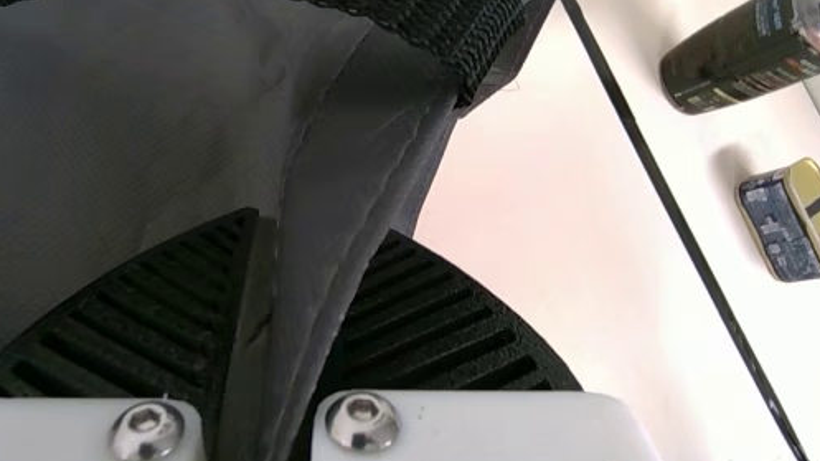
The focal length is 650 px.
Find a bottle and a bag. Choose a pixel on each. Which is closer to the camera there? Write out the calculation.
Bottle: at (802, 28), depth ≈ 45.5 cm
Bag: at (35, 139), depth ≈ 19.6 cm
Depths: 19.6 < 45.5
Closer: bag
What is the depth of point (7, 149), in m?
0.193
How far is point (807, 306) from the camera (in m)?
0.563
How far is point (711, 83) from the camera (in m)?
0.521
